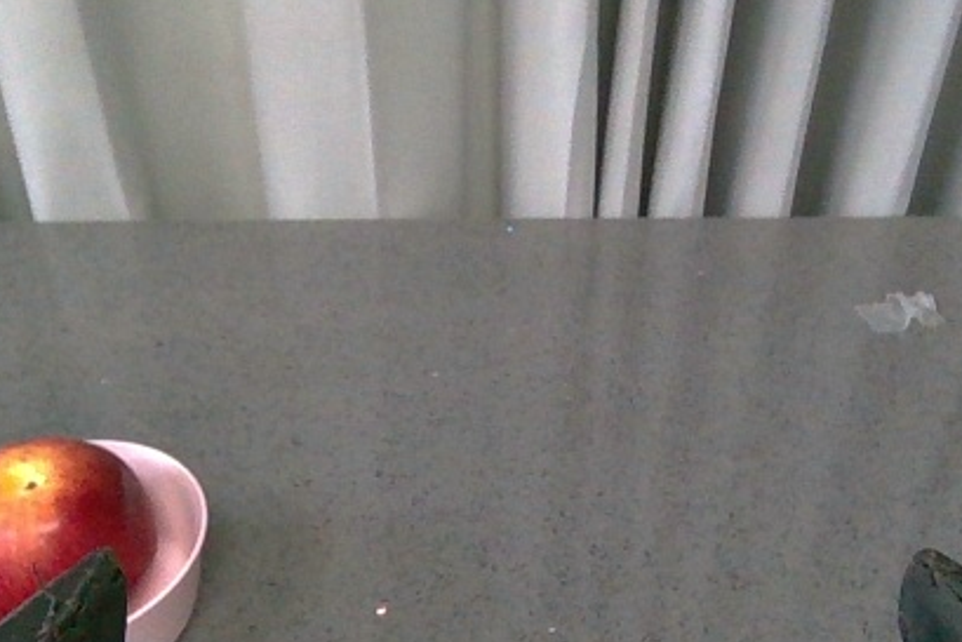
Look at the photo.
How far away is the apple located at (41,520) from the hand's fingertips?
about 29.0cm
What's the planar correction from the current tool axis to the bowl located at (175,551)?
left 12.0cm, down 19.8cm
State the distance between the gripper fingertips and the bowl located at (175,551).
about 32.6cm
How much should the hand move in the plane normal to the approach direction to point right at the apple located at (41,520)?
left 15.4cm, down 15.2cm
